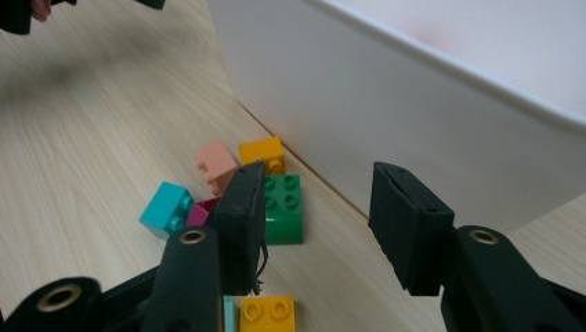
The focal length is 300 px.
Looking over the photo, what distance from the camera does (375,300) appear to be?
193mm

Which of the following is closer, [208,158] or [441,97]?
[441,97]

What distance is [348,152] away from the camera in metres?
0.179

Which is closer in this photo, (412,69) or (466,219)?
(412,69)

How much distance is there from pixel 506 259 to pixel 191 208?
0.616ft

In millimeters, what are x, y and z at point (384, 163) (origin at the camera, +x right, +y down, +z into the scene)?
(30, -1, 97)

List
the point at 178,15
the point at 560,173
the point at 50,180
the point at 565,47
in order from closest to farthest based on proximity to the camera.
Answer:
the point at 560,173
the point at 565,47
the point at 50,180
the point at 178,15

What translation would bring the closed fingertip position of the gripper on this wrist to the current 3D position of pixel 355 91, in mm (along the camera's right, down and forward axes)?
(21, -41, 27)

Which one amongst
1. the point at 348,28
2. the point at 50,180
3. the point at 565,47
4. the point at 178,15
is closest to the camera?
the point at 348,28

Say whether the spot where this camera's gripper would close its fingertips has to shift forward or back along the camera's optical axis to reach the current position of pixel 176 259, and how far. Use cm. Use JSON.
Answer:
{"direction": "back", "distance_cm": 5.2}

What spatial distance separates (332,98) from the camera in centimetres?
15.7

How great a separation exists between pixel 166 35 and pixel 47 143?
177mm

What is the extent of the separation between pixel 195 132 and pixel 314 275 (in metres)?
0.164

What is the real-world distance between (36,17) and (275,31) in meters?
0.262

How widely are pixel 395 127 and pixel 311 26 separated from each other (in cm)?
5.9

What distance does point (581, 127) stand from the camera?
82 millimetres

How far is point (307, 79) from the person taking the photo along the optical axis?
0.165 metres

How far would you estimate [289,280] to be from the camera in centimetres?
20.1

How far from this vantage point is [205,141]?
268 millimetres

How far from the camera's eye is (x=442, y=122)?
11.2cm

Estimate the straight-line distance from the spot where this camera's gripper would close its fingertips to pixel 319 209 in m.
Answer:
0.121

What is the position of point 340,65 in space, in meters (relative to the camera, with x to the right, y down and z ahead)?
(0.022, -0.045, 0.135)

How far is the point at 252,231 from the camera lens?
0.242ft

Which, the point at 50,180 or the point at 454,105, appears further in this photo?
the point at 50,180

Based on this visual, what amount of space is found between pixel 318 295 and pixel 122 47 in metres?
0.344

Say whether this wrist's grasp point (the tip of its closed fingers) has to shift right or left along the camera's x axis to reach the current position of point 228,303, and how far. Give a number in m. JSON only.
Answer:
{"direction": "left", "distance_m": 0.044}

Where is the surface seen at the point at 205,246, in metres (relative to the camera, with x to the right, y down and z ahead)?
(-0.019, 0.017, 0.064)
